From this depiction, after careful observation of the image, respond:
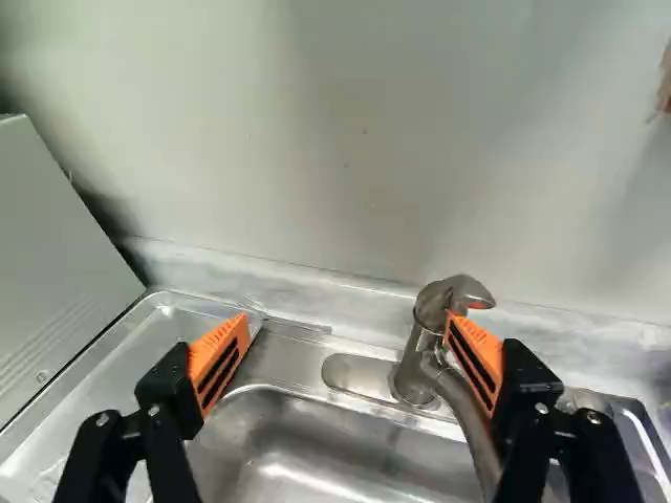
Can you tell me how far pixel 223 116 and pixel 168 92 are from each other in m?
0.070

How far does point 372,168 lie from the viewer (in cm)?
28.3

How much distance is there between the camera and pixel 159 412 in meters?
0.101

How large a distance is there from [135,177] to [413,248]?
42.4 cm

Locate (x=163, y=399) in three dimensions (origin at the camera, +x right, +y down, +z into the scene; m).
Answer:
(-0.076, 0.058, 0.104)

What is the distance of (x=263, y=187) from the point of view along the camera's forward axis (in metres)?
0.331

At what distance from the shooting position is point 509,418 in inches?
4.34

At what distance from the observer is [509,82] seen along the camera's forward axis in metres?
0.209

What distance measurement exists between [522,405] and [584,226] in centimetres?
26.4

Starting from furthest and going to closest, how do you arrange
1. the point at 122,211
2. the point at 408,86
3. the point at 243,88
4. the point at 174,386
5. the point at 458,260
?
the point at 122,211, the point at 458,260, the point at 243,88, the point at 408,86, the point at 174,386

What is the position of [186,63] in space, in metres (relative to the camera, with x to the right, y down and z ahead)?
(-0.167, -0.209, 0.257)

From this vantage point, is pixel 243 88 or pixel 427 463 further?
pixel 427 463

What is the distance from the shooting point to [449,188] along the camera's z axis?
27.7 centimetres

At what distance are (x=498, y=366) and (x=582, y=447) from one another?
0.040m

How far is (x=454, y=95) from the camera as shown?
224mm

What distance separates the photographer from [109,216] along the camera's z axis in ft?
1.466

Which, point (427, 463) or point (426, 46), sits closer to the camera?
point (426, 46)

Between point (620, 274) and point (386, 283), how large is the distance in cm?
28.1

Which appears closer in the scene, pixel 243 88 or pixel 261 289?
pixel 243 88

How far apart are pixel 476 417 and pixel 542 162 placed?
0.781ft

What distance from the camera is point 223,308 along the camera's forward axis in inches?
17.36

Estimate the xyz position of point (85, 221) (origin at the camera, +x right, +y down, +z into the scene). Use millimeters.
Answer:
(-366, -57, 345)

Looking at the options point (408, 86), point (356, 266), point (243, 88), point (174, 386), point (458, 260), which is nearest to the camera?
point (174, 386)
